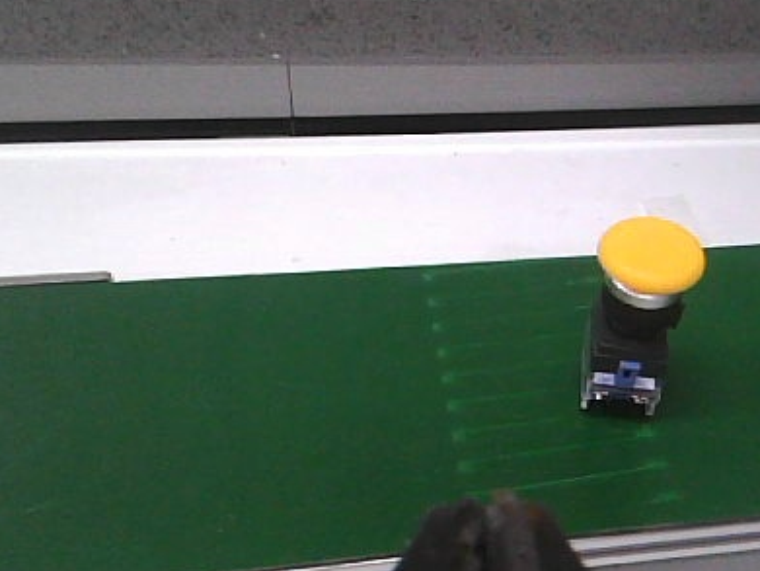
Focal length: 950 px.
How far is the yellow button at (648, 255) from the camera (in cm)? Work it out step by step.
Actual size ≈ 3.7 cm
Edges: (599, 255), (704, 255)
Size in pixels = 704 - 599 = 105 px
Depth = focal length × actual size / size in pixels = 950 × 3.7 / 105 = 33.5 cm
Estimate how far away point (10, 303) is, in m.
0.397
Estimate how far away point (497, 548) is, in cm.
10.7
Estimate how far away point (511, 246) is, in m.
0.552
